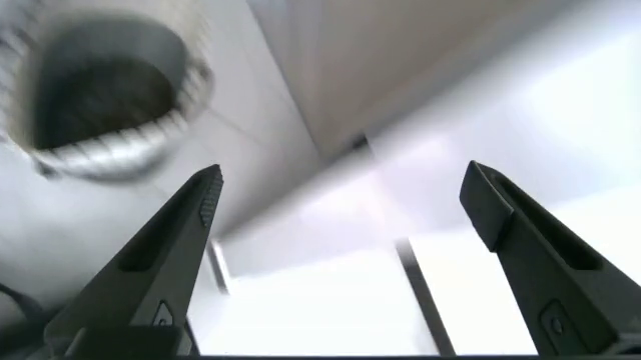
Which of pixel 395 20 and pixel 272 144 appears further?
pixel 272 144

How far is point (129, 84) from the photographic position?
3.300ft

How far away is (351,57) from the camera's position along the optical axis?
119.3cm

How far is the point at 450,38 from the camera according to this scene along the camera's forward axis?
0.941m

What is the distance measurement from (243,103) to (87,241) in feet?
2.355

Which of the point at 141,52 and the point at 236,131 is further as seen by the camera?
the point at 236,131

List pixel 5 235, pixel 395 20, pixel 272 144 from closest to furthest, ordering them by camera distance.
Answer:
pixel 5 235, pixel 395 20, pixel 272 144

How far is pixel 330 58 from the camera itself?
1257 millimetres

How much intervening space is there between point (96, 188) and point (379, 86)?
95.2cm

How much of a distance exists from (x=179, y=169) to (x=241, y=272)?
40.4cm

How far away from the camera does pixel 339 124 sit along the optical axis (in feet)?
4.378

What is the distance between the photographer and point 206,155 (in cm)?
115.8

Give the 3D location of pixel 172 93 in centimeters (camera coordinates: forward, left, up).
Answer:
(102.7, 47.1, 27.6)

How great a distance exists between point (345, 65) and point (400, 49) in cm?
23.5

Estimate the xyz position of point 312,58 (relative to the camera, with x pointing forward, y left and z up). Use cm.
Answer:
(131.2, 2.7, 49.4)

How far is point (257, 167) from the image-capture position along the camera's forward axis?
1276mm

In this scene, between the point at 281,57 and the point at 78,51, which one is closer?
the point at 78,51

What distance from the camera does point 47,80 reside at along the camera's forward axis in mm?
824

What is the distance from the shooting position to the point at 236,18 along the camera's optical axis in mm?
1341

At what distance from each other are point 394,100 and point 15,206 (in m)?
1.158

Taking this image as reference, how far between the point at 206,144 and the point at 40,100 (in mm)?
480

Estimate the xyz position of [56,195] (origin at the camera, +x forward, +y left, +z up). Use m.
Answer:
(0.868, 0.720, -0.044)

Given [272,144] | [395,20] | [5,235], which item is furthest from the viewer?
[272,144]
